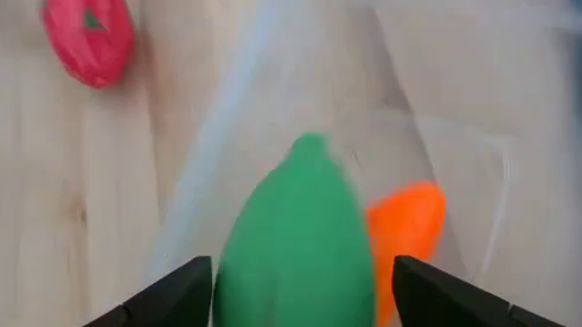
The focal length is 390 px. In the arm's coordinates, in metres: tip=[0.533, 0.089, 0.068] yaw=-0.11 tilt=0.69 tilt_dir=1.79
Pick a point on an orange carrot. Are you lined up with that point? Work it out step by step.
Orange carrot: pixel (408, 216)
Spot straight below the gripper: (310, 271)
Offset right in the picture ≈ 0.030 m
Offset up in the picture ≈ 0.024 m
Picture right, in the arm's axes = (cos(yaw), sin(yaw)) = (cos(-0.11), sin(-0.11)) = (0.994, -0.110)
Picture up, in the arm's axes = (-sin(yaw), cos(yaw)) = (0.110, 0.994)
Move = offset right · picture right + offset up · picture up = 0.030 · (0.994, -0.110) + 0.024 · (0.110, 0.994) = (0.032, 0.021) m
Target = tip + move = (0.533, 0.089) + (0.032, 0.021) = (0.565, 0.110) m
Distance to move = √(0.032² + 0.021²) = 0.038 m
Lined up (within 0.02 m)? 0.038 ≥ 0.02, so no
